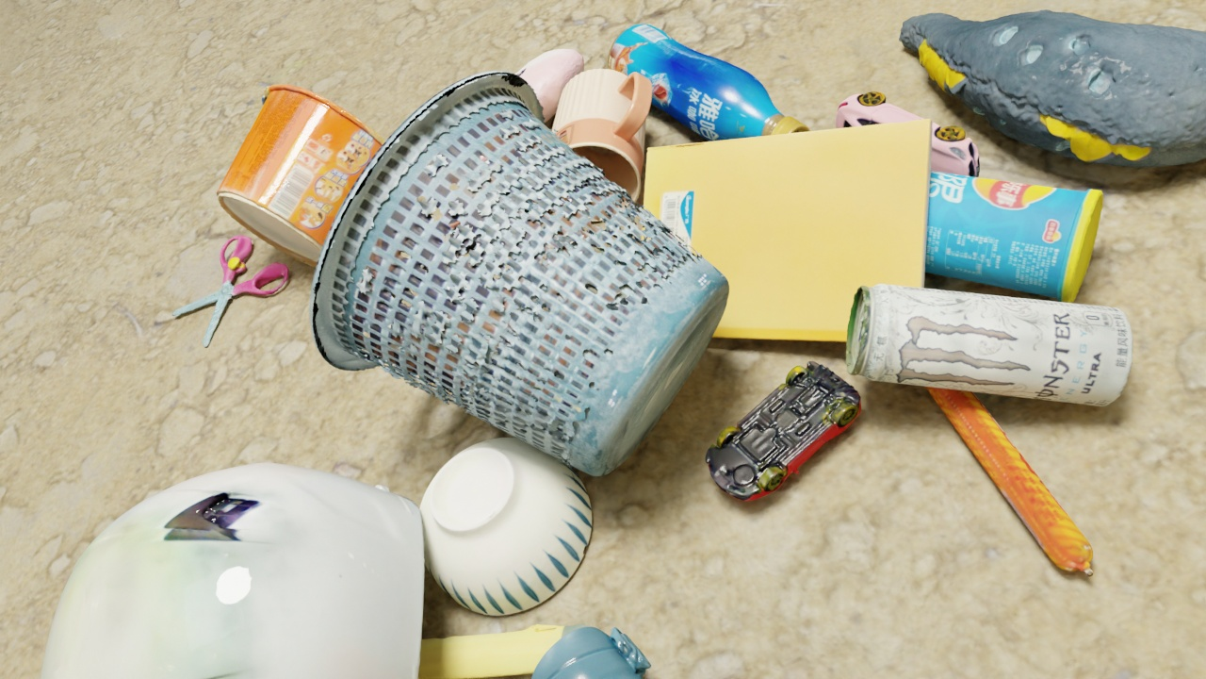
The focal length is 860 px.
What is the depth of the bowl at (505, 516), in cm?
56.3
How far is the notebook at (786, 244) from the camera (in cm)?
60.0
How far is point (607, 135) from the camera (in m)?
0.69
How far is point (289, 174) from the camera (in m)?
0.74
